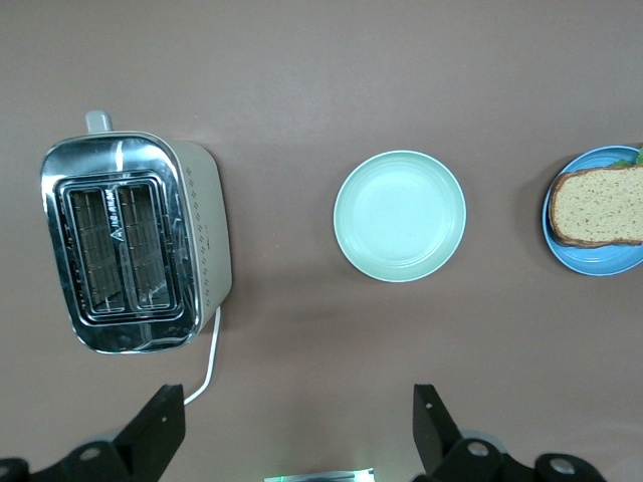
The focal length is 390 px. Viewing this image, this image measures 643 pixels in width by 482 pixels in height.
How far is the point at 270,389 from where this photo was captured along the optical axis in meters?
0.656

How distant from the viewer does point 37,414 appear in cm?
65.8

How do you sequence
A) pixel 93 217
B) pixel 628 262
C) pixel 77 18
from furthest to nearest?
pixel 628 262 > pixel 77 18 > pixel 93 217

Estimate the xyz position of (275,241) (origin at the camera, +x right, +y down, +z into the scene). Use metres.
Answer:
(-0.076, -0.006, 0.609)

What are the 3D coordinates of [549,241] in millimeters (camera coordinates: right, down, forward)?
(347, -6, 599)

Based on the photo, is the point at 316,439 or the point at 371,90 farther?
the point at 316,439

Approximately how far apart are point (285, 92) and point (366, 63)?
124 millimetres

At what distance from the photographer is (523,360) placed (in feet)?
2.139

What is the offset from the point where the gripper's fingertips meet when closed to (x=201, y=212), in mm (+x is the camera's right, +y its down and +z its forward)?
(-140, -102, 310)

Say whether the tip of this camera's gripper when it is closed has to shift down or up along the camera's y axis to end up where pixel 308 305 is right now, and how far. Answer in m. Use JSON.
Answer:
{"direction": "down", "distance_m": 0.035}

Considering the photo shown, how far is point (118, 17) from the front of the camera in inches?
21.51

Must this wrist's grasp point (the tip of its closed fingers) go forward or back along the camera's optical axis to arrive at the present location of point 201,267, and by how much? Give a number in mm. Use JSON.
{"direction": "forward", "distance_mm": 289}

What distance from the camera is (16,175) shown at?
1.923 ft

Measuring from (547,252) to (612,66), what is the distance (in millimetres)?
287

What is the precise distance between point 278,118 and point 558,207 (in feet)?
1.434

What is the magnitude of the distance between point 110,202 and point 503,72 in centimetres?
55.7

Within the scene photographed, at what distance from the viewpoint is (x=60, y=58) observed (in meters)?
0.556

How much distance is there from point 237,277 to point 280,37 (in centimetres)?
36.3

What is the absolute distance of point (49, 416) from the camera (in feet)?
2.164

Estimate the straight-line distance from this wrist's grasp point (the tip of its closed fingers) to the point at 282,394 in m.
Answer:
0.532

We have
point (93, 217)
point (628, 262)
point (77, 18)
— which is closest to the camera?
point (93, 217)

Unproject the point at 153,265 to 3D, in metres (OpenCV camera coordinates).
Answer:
(-0.199, 0.023, 0.449)

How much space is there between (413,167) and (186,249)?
1.139 feet

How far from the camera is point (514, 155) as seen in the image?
591 millimetres

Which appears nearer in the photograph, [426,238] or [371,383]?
[426,238]

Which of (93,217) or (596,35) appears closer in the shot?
(93,217)

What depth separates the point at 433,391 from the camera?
0.466 feet
